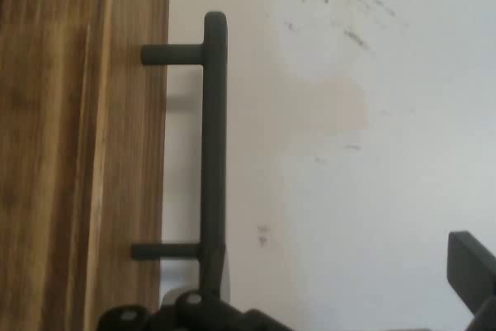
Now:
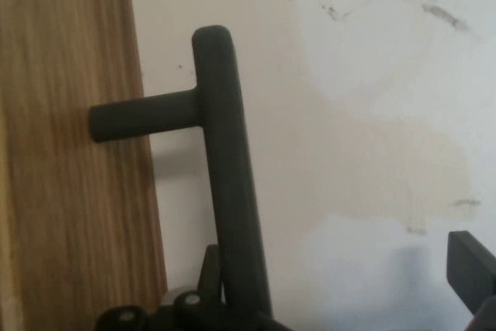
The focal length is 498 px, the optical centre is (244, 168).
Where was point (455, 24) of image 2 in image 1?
[361, 44]
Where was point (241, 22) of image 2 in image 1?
[235, 25]
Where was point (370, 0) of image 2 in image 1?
[314, 23]
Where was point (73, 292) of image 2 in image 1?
[124, 126]
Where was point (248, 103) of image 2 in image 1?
[231, 73]
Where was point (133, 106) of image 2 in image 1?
[166, 48]
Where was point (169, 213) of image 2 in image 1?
[171, 132]
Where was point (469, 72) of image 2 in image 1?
[364, 72]
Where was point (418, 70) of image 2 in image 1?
[336, 67]
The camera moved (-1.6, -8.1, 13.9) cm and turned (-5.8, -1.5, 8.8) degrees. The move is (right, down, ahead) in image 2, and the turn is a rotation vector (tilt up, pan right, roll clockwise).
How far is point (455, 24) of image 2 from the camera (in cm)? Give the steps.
Same point in image 1: (361, 44)
Lens distortion: small
Without the rotation = (361, 44) rotated by (5.8, 1.5, -8.8) degrees = (354, -30)
Parallax in x = 354 - 455 = -101 px
Pixels from centre = 354 - 244 = 110 px
Depth = (focal length * move right - pixels from centre * move ahead) / parallax = (498 * (-1.6) - 110 * 13.9) / (-101) = (-796.8 - 1529) / (-101) = -2325.8 / (-101) = 23.0 cm
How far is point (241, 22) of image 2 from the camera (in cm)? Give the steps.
Same point in image 1: (235, 25)
Lens distortion: small
Without the rotation = (235, 25) rotated by (5.8, 1.5, -8.8) degrees = (221, -29)
Parallax in y = -29 - 22 = -51 px
Pixels from centre = -29 - 168 = -197 px
Depth = (focal length * move down - pixels from centre * move ahead) / parallax = (498 * (-8.1) - (-197) * 13.9) / (-51) = (-4033.8 - (-2738.3)) / (-51) = -1295.5 / (-51) = 25.4 cm
